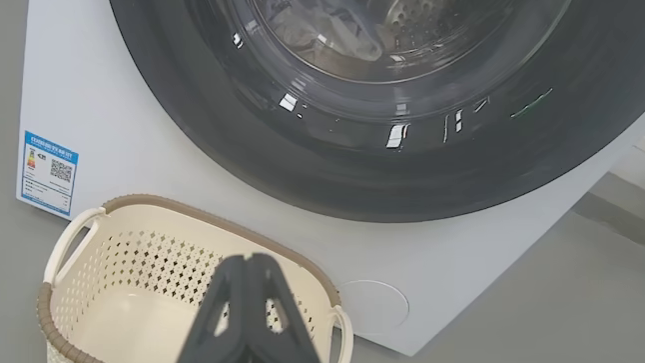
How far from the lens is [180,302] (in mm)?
583

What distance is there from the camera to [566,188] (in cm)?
51.4

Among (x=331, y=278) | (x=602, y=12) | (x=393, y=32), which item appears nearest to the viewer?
(x=602, y=12)

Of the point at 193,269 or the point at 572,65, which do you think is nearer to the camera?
the point at 572,65

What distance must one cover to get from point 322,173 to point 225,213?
14.5cm

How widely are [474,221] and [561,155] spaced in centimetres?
12.8

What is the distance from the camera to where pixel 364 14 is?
488 millimetres

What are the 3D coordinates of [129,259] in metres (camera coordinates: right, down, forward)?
(-0.224, 0.092, 0.544)

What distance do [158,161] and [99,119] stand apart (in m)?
0.076

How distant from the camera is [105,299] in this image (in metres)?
0.535

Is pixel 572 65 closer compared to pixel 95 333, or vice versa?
pixel 572 65

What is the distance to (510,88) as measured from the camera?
0.435 metres

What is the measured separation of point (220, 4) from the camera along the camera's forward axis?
0.424m

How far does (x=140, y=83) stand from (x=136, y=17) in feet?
0.260

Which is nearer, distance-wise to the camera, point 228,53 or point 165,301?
point 228,53

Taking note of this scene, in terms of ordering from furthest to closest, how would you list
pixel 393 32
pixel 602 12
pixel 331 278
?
1. pixel 331 278
2. pixel 393 32
3. pixel 602 12

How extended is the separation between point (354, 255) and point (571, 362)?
52.9cm

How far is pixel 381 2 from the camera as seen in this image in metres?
0.480

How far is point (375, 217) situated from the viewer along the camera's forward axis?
1.594ft

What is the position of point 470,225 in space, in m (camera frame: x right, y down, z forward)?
(0.157, 0.048, 0.542)

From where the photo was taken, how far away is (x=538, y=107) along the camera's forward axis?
425mm

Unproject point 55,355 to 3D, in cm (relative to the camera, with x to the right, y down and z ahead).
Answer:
(-20.8, 13.7, 35.6)

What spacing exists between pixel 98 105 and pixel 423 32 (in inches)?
13.19
